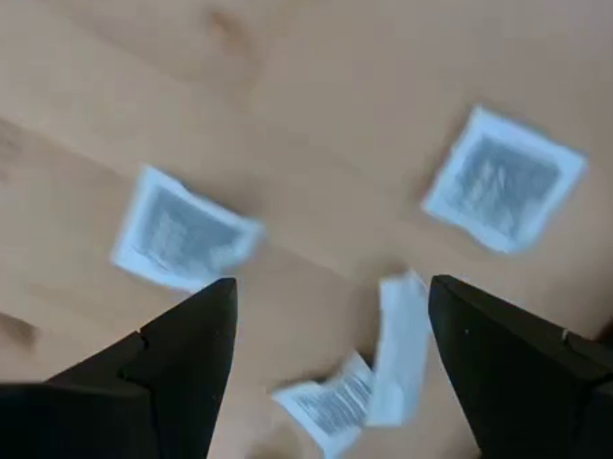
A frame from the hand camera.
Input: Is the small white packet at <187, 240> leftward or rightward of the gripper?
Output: Left, I think.
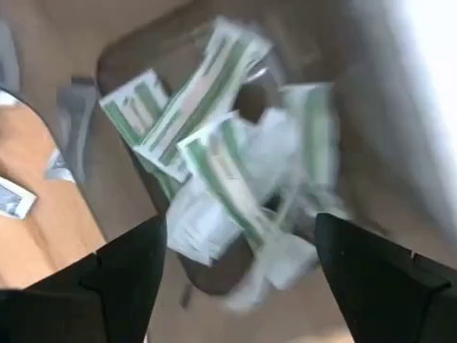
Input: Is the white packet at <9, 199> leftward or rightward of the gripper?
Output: Left, I think.
